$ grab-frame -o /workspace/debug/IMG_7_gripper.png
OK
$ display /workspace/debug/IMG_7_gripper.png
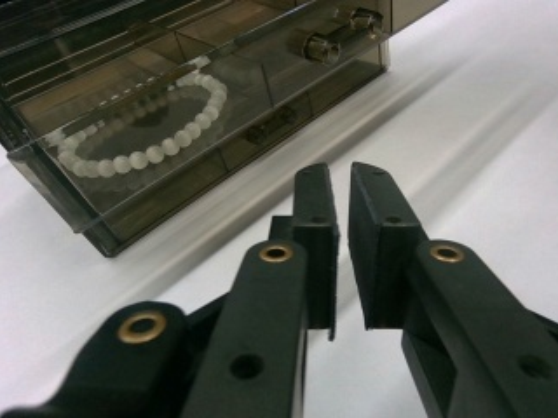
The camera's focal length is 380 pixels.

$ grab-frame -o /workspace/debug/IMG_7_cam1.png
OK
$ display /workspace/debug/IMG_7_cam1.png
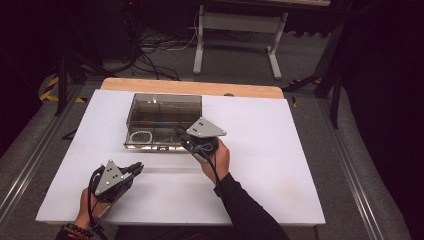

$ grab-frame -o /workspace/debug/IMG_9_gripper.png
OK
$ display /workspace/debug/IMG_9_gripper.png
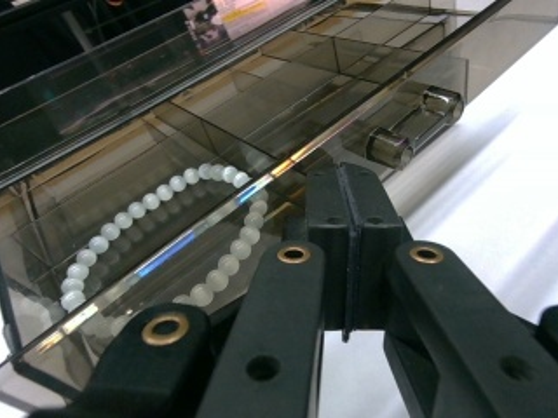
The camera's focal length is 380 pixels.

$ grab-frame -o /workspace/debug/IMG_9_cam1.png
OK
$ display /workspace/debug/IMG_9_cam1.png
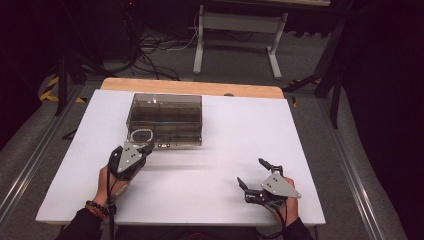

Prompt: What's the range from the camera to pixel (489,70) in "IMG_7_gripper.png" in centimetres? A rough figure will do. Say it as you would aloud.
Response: Twenty-six centimetres

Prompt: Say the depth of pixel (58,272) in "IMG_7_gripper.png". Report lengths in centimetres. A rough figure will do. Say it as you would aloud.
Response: Twenty-one centimetres

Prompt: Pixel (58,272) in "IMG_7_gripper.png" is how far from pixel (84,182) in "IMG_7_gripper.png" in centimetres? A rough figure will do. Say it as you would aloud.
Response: Seven centimetres

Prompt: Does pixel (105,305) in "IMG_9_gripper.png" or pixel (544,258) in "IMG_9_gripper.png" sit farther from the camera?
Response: Pixel (544,258) in "IMG_9_gripper.png"

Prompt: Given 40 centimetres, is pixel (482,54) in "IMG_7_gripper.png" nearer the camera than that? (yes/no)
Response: Yes

